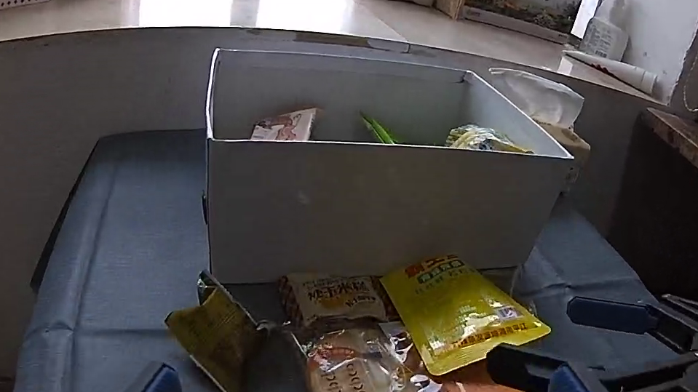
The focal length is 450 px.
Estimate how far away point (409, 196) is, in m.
0.32
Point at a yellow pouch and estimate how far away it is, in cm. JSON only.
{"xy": [457, 315], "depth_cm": 29.6}
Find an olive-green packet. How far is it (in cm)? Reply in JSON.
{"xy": [220, 337], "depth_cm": 25.5}
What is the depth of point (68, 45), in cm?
38.7
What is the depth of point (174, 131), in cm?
49.6
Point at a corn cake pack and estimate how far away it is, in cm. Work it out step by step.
Location: (333, 300)
Edges: (283, 302), (389, 302)
Apparent size = 389 - 283 = 106 px
True size ≈ 7.7 cm
Distance from the camera = focal length · true size / apparent size = 450 · 7.7 / 106 = 32.7 cm
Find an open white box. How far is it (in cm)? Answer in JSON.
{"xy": [377, 206], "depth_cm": 31.6}
